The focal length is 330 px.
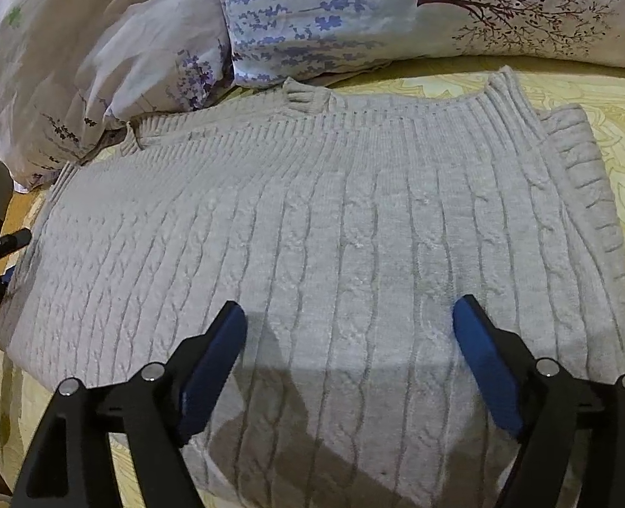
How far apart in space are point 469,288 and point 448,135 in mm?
86

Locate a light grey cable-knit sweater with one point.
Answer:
(330, 215)

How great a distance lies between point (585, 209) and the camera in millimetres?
100

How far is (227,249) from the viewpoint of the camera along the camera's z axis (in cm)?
15.0

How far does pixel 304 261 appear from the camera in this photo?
0.13m

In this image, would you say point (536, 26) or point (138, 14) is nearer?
point (536, 26)

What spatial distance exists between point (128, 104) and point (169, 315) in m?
0.23

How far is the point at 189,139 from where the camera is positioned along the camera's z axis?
24.4 centimetres

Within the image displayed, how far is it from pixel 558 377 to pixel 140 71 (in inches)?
13.02

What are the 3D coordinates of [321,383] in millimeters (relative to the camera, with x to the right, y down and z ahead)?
(2, 45, 107)

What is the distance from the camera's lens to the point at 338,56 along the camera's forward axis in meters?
0.20

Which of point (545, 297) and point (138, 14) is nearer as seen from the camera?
point (545, 297)

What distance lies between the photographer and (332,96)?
19.4 centimetres

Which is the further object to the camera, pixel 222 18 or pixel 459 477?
pixel 222 18

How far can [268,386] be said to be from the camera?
0.11 m

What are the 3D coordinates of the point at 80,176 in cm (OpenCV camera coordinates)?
(-26.3, -7.8, 29.0)

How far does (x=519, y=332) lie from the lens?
9.1 cm

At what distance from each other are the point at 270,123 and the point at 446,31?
0.445ft
